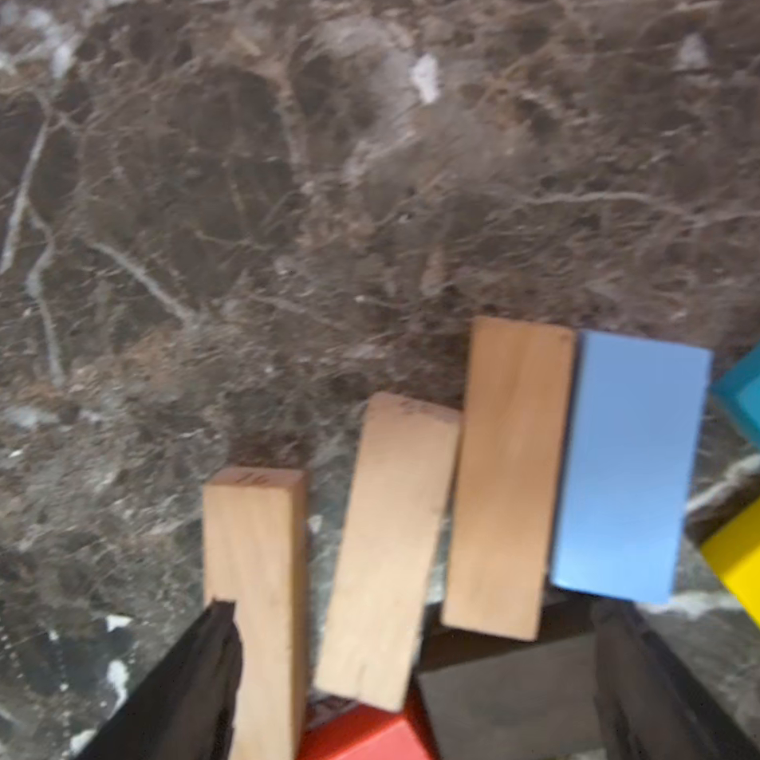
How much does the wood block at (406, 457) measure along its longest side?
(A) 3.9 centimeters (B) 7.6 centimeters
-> (B)
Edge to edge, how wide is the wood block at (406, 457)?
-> 2.4 centimeters.
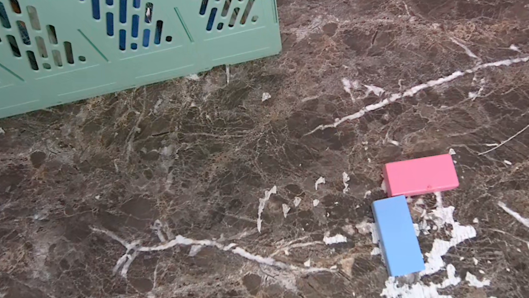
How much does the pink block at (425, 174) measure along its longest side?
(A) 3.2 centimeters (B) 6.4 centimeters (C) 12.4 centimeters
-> (B)
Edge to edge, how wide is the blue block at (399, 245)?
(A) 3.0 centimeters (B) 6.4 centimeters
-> (A)
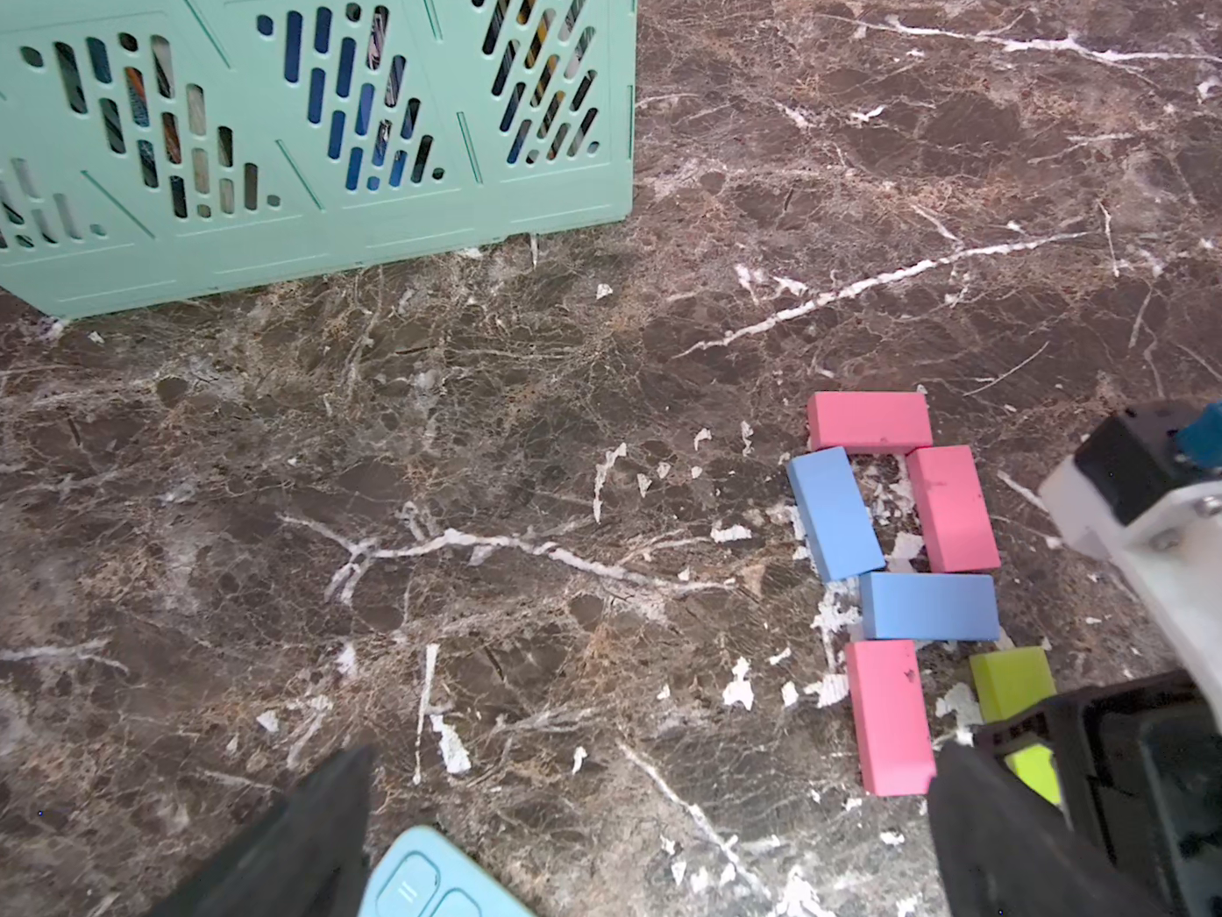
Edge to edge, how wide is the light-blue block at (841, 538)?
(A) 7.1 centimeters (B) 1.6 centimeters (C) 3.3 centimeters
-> (C)
